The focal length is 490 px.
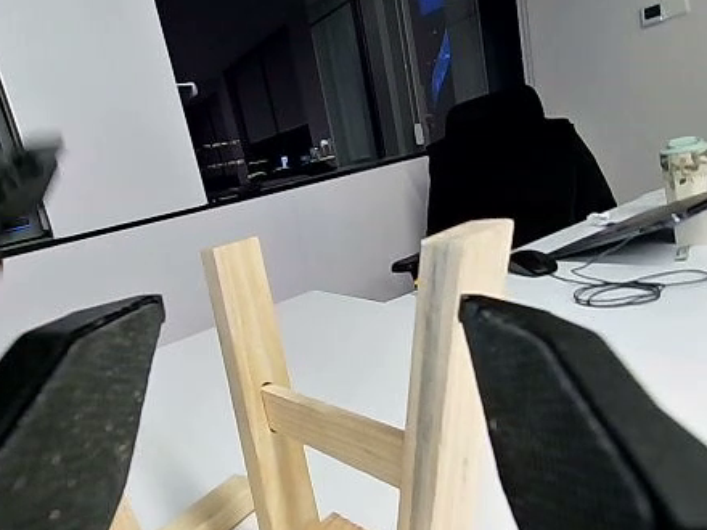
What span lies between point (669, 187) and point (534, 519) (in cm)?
116.9

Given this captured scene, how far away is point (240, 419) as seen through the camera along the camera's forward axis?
292 mm

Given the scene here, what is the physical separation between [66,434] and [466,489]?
7.25 inches

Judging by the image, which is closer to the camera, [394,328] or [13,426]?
[13,426]

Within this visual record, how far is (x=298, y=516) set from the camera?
0.977 ft

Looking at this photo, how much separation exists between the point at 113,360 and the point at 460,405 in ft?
0.484

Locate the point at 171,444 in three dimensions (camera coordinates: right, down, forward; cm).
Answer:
(-20.1, 19.8, 52.1)

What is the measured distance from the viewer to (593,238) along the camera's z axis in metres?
0.909

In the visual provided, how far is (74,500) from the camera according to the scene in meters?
0.067

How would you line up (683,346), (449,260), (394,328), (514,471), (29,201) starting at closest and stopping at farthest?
1. (514,471)
2. (449,260)
3. (29,201)
4. (683,346)
5. (394,328)

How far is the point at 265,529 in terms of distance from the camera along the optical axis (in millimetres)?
293

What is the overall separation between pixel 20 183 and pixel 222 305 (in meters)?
0.129

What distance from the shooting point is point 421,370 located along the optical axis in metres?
0.194

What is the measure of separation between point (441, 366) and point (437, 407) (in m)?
0.017

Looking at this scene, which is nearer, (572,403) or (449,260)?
(572,403)

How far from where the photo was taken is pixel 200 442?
1.687 ft

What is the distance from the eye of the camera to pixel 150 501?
426 millimetres

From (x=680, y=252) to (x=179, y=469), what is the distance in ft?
2.606

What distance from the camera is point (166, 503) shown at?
1.375 feet

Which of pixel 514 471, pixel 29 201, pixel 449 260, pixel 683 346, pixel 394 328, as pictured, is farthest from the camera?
pixel 394 328

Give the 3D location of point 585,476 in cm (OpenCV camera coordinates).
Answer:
(2.9, 2.6, 6.2)

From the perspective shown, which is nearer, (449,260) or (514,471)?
(514,471)

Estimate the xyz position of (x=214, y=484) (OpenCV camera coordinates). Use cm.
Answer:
(-12.8, 20.2, 43.7)
